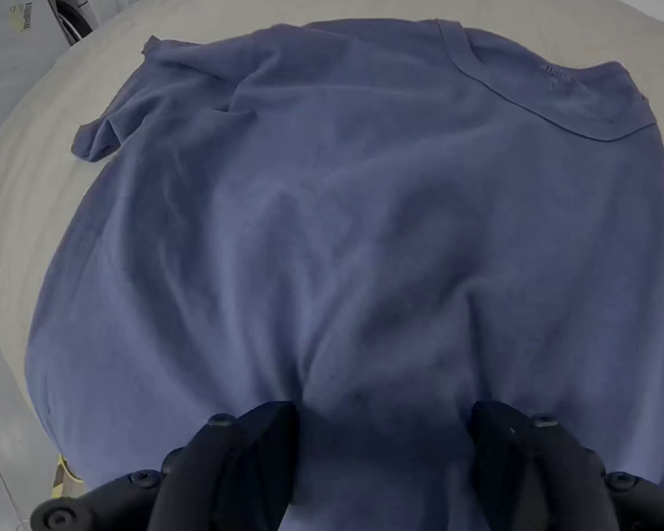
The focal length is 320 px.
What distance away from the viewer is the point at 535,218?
15.1 centimetres

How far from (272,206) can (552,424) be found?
16.5 centimetres

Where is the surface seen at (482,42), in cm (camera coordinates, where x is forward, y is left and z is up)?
(17.1, -10.1, 16.3)

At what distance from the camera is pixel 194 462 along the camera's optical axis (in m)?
0.08

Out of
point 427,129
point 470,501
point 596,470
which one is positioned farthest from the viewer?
point 427,129

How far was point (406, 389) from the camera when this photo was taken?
128 millimetres

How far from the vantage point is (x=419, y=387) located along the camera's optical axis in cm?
12.8

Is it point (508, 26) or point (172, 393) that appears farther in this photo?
point (508, 26)

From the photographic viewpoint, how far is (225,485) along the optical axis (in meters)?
0.07

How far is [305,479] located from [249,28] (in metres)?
0.37

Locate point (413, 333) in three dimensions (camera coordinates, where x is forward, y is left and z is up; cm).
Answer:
(13.6, -3.6, -3.1)

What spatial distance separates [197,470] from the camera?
7.4 cm

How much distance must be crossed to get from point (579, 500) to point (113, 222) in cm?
26.7

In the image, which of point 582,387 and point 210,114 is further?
point 210,114

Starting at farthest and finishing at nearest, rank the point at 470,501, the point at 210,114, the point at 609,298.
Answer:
the point at 210,114
the point at 609,298
the point at 470,501

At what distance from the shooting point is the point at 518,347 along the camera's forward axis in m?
0.13

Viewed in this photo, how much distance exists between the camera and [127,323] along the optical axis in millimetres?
164

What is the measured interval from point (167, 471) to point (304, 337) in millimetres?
86

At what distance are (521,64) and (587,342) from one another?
0.623 feet

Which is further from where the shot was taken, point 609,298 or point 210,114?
point 210,114

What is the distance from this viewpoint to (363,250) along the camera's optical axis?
15.0cm

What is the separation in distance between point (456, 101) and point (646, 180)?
15.9cm

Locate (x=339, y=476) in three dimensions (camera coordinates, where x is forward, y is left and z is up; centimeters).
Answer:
(12.2, 0.0, -9.5)
